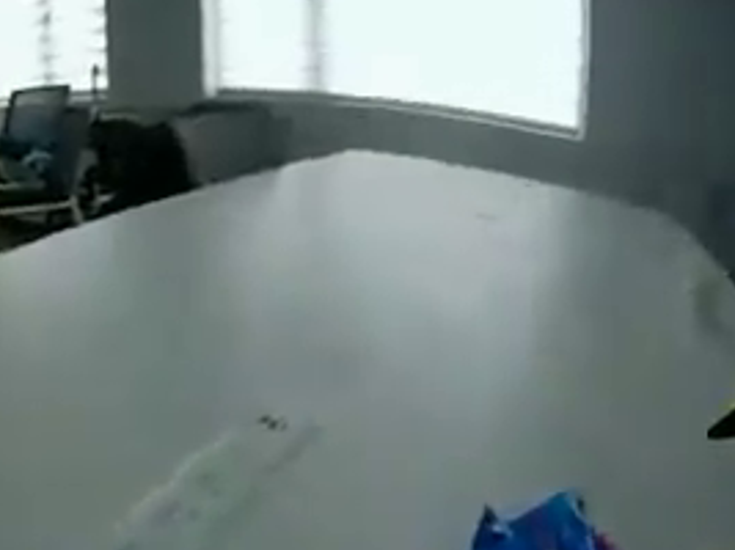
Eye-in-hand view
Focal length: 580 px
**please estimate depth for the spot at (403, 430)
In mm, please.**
Roughly 441 mm.

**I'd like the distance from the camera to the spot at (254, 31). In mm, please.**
Roughly 2367 mm.

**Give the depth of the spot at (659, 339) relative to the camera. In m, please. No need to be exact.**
Roughly 0.62 m.

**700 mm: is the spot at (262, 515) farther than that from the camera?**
Nope.

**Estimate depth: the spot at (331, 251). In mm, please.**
Roughly 787 mm.

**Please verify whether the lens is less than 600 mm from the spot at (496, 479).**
Yep.

